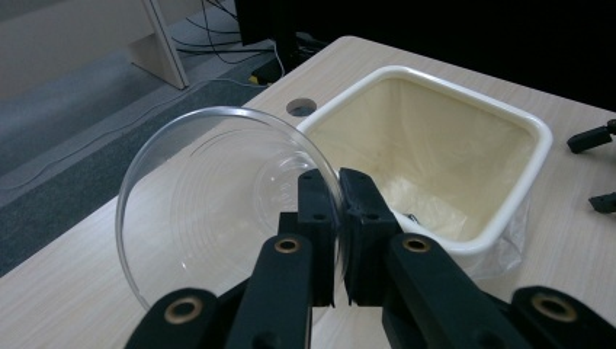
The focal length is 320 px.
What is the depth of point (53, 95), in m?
1.759
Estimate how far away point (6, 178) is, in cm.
135.7
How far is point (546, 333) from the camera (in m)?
0.051
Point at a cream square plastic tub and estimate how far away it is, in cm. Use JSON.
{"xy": [449, 149], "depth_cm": 31.9}
